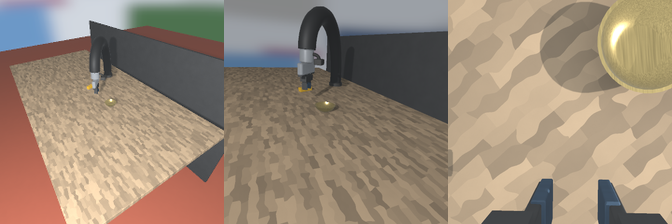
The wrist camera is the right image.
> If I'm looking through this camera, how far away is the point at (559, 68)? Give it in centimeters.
Roughly 17.2 cm.
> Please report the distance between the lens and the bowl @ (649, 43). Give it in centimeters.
Roughly 16.0 cm.
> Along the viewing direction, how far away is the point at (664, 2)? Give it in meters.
Roughly 0.143 m.
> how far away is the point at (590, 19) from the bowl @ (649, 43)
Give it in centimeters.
Roughly 6.1 cm.
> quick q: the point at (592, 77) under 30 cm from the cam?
Yes.
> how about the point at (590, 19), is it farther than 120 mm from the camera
Yes.
